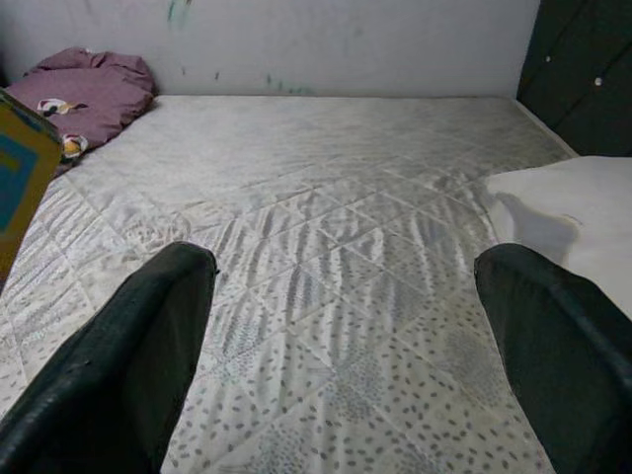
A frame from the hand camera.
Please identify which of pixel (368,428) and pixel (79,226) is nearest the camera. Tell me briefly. Between pixel (368,428) and pixel (79,226), the one that comes first in depth is pixel (368,428).
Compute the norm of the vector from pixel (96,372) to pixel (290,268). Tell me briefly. From pixel (96,372) to pixel (290,268) it is 60 cm.
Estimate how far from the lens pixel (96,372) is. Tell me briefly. Pixel (96,372) appears at a camera distance of 6 cm.
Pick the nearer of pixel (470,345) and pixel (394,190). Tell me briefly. In the depth comparison of pixel (470,345) and pixel (394,190), the closer one is pixel (470,345).
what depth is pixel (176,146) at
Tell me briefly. Pixel (176,146) lies at roughly 107 cm from the camera.
